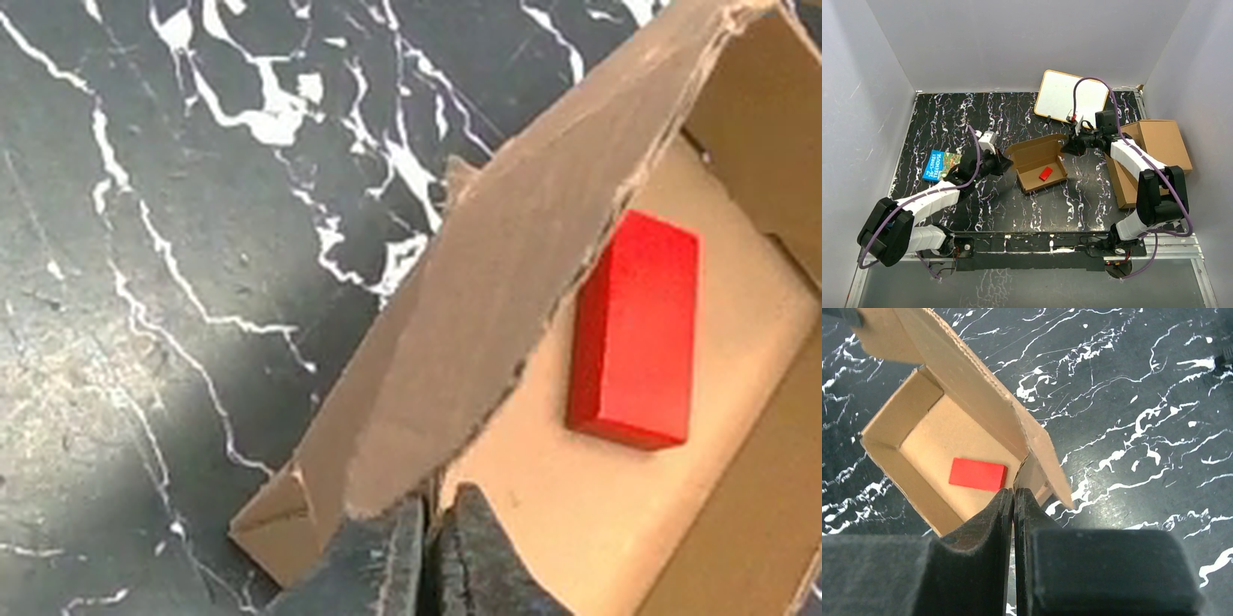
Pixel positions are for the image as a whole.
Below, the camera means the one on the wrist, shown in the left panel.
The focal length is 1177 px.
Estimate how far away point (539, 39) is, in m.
0.323
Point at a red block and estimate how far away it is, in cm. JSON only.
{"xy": [637, 329], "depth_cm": 29.4}
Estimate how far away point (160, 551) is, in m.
0.241
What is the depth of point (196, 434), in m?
0.250
